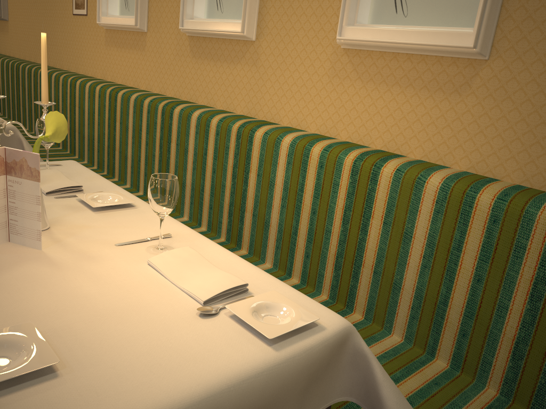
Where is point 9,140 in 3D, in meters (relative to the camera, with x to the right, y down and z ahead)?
(-1.66, -0.41, 2.98)

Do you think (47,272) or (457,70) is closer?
(47,272)

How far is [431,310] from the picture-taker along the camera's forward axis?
174cm

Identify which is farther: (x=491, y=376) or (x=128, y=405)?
(x=491, y=376)

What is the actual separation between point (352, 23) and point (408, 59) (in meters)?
0.32

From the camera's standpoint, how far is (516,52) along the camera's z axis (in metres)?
1.60

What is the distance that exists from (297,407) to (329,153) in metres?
1.19

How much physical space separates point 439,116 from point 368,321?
87cm

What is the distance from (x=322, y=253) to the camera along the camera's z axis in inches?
82.9

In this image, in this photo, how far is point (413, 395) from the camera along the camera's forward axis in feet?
5.05

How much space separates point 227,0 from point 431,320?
2.11 m

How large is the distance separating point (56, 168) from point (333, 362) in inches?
63.1

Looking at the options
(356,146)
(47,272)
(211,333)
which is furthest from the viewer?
(356,146)

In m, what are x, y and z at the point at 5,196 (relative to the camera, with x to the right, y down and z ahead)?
(-0.74, -0.02, 1.30)

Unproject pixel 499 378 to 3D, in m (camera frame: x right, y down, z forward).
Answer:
(0.76, 0.59, 1.59)

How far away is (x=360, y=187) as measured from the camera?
1.92 metres

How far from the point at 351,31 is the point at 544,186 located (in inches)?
38.7

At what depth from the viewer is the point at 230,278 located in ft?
4.01

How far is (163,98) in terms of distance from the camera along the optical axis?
10.2ft

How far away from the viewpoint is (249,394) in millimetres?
913

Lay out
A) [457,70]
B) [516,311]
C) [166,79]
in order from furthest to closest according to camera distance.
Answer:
[166,79] → [457,70] → [516,311]

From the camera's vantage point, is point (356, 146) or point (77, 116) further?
point (77, 116)

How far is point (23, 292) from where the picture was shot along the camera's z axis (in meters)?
1.09
